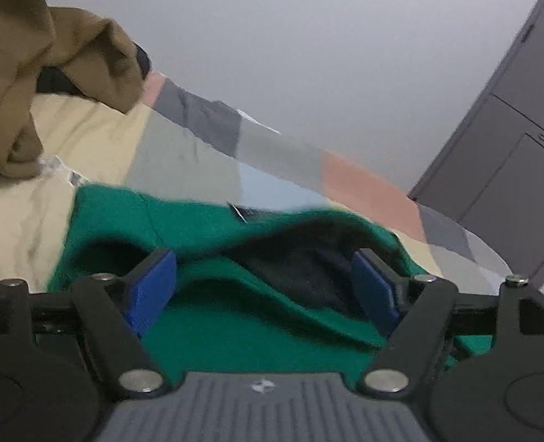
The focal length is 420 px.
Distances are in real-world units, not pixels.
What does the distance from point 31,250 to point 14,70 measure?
20.9 cm

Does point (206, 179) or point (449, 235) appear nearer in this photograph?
point (206, 179)

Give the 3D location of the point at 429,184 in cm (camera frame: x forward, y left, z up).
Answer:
(211.2, -84.1, 18.1)

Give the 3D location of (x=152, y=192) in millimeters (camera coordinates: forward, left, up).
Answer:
(509, 150, 34)

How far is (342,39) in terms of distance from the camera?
174.2 cm

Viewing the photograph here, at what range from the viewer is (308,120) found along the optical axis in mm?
1965

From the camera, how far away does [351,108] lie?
6.385ft

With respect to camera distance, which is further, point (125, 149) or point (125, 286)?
point (125, 149)

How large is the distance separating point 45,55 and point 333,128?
5.521 ft

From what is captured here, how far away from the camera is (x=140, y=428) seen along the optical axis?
2.09 inches

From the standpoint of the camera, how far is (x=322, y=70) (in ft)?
5.980

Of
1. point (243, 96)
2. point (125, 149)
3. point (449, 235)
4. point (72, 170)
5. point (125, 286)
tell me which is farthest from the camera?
point (243, 96)

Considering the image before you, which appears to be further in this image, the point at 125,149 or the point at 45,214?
the point at 125,149

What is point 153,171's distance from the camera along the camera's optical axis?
0.543 metres

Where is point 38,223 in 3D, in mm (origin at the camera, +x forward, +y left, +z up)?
(358, 224, -8)

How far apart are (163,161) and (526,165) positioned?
1.601 metres

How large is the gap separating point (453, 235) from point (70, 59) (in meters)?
0.858

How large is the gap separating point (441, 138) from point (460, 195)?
1.288 ft

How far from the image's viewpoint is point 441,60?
183.7cm

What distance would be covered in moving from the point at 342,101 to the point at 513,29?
1038mm

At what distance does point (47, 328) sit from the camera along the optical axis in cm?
8.8

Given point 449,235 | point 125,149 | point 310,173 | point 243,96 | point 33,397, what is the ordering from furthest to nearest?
point 243,96 > point 449,235 > point 310,173 > point 125,149 > point 33,397

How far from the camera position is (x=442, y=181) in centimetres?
202.5
